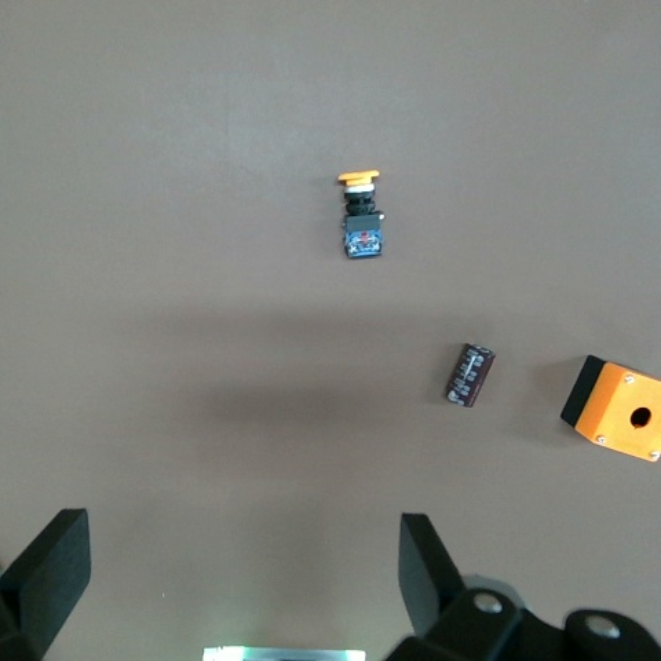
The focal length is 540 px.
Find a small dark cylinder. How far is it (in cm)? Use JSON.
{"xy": [471, 376], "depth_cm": 54.0}
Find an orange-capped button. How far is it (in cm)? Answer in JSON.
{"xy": [362, 218], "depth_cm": 50.5}
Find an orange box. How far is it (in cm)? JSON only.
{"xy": [625, 408], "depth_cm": 50.9}
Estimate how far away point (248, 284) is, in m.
0.546
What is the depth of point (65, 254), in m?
0.540
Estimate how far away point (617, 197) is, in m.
0.525
